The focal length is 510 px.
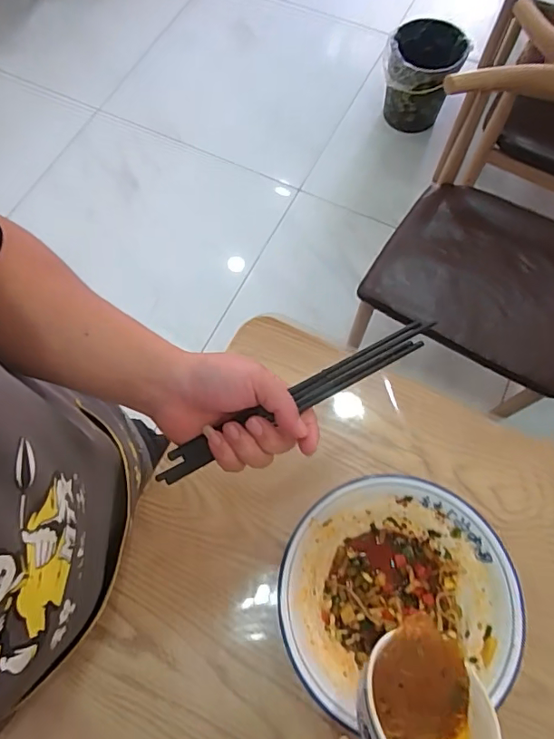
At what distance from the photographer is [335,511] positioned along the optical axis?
0.547 meters

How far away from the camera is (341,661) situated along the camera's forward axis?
52.3cm

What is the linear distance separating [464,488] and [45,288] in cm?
50.6

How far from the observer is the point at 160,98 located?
78.36 inches

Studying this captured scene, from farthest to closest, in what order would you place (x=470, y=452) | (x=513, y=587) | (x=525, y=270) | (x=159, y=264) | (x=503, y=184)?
1. (x=159, y=264)
2. (x=503, y=184)
3. (x=525, y=270)
4. (x=470, y=452)
5. (x=513, y=587)

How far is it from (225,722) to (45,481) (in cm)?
37.2

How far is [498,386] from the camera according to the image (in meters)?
1.256

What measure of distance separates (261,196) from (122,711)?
1465 millimetres

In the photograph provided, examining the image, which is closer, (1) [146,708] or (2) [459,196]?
(1) [146,708]

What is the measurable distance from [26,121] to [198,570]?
1.708 meters

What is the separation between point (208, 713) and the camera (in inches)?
21.21

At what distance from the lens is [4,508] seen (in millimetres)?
270

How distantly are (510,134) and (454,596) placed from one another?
40.19 inches

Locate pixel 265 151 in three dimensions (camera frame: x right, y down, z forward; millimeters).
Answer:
(-52, -944, 2121)

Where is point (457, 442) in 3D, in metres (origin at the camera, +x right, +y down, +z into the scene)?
(0.223, 0.087, 0.637)

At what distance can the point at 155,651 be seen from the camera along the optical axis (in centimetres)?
55.7

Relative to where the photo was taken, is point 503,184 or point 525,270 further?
point 503,184

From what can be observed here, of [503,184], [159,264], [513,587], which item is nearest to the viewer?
[513,587]

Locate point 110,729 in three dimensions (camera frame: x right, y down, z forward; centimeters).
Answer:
(-17.0, 36.3, 53.5)

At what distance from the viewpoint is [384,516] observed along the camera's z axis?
0.570m

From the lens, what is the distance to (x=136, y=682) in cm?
54.8

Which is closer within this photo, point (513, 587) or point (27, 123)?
point (513, 587)

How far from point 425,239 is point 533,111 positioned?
1.156ft
